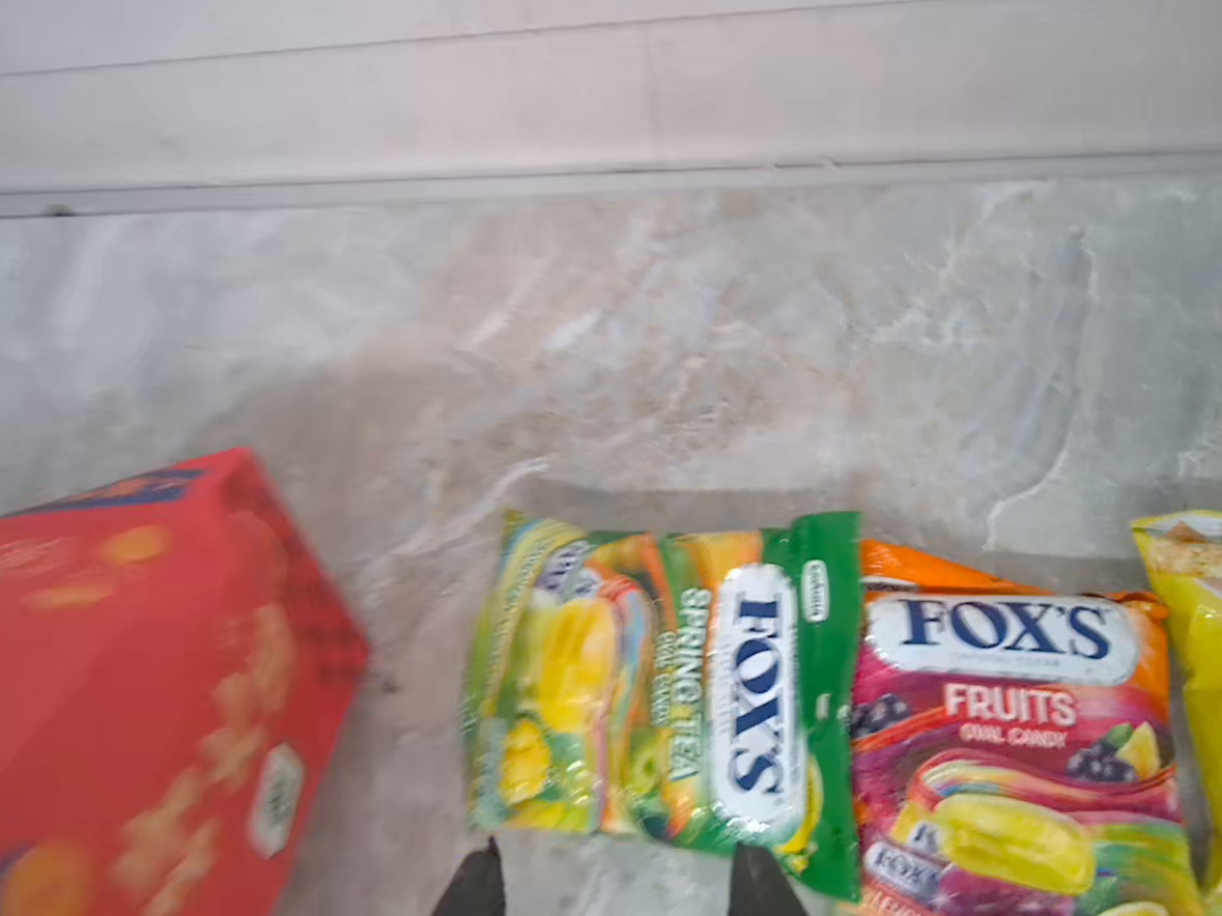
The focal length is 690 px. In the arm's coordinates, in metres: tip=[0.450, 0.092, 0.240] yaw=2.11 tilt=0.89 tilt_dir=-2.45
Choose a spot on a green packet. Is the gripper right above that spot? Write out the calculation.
Green packet: at (660, 654)
Where the gripper would land: (699, 843)
Offset right in the picture ≈ -0.012 m
Offset up in the picture ≈ 0.067 m
Picture right, in the arm's axes = (cos(yaw), sin(yaw)) = (cos(2.11), sin(2.11)) = (-0.513, 0.858)
Picture up, in the arm's axes = (-sin(yaw), cos(yaw)) = (-0.858, -0.513)
Move = offset right × picture right + offset up × picture up = -0.012 × (-0.513, 0.858) + 0.067 × (-0.858, -0.513) = (-0.051, -0.045) m
Goal = tip + move = (0.450, 0.092) + (-0.051, -0.045) = (0.399, 0.047) m
Length of the move = √((-0.051)² + (-0.045)²) = 0.068 m
Lined up (within 0.02 m)? 0.068 ≥ 0.02, so no
